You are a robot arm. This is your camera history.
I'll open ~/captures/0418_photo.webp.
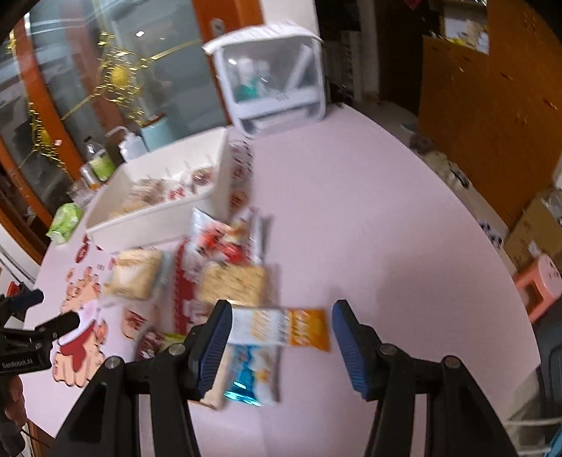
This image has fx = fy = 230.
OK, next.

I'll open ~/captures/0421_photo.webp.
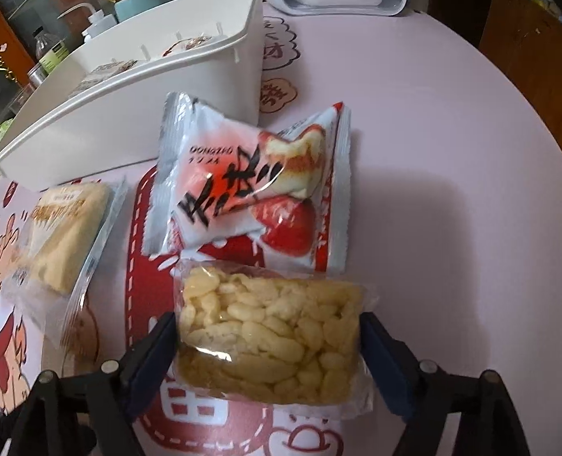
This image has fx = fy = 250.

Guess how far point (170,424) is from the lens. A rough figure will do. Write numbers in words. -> Ten centimetres
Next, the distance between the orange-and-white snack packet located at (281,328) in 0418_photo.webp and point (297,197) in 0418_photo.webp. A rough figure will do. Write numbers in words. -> Twenty-four centimetres
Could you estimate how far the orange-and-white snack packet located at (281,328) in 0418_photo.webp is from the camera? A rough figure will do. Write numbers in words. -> Twenty-three centimetres
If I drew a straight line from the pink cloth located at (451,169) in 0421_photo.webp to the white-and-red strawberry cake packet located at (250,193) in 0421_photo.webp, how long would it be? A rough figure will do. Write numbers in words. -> Sixteen centimetres
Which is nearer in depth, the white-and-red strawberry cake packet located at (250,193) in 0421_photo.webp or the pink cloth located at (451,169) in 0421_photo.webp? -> The white-and-red strawberry cake packet
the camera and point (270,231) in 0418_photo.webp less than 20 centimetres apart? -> No
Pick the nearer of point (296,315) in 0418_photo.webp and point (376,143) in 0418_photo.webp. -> Point (296,315) in 0418_photo.webp
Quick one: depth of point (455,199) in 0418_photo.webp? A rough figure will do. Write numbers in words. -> Thirty-four centimetres
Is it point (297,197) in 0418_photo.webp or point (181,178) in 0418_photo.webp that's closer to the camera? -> Point (297,197) in 0418_photo.webp
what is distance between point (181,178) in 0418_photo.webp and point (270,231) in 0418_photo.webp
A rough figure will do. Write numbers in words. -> Thirty-one centimetres
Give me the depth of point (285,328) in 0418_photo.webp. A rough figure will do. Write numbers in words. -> Twenty-three centimetres
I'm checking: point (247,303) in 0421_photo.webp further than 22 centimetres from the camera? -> No
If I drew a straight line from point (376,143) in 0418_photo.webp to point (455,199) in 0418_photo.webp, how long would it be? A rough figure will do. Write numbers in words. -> Twenty-three centimetres
